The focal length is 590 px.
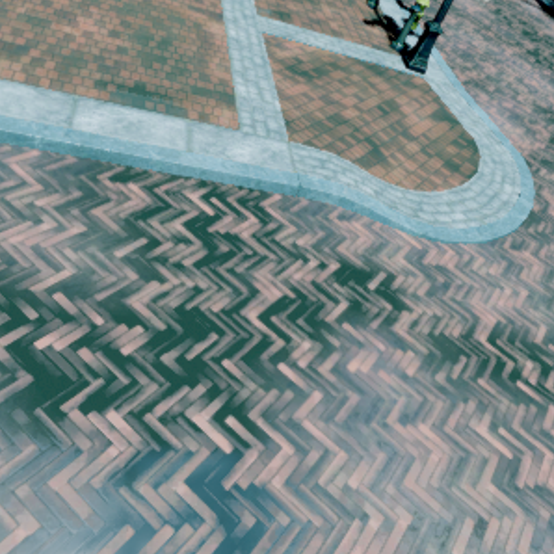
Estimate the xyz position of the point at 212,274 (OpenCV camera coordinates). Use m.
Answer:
(-0.58, -0.06, 5.56)

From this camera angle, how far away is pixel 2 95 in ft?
19.8

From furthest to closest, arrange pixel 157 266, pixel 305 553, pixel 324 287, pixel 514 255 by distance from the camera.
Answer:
1. pixel 514 255
2. pixel 324 287
3. pixel 157 266
4. pixel 305 553

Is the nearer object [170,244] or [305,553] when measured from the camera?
[305,553]

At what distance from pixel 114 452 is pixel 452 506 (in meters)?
2.56

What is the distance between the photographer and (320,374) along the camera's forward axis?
17.1 feet

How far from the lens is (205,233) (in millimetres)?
5891

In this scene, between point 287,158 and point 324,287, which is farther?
point 287,158

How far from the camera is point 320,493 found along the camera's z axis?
4497 millimetres

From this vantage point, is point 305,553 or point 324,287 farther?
point 324,287

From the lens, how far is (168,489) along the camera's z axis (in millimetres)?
4160

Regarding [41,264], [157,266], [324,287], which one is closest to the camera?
[41,264]

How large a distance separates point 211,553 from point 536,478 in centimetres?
288

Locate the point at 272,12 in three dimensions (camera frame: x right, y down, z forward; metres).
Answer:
(-0.08, -4.76, 10.10)

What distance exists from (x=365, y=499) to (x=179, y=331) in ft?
6.24

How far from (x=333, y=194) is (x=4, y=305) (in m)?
3.66

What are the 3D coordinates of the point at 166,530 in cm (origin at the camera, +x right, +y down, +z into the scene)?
(-67, 154, 399)

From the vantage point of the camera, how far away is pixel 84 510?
12.8 ft

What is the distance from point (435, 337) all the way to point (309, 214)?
6.22 ft

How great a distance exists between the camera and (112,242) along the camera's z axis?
17.8ft

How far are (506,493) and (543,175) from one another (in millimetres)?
6142

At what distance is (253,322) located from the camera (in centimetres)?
534

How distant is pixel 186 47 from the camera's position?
8113 mm
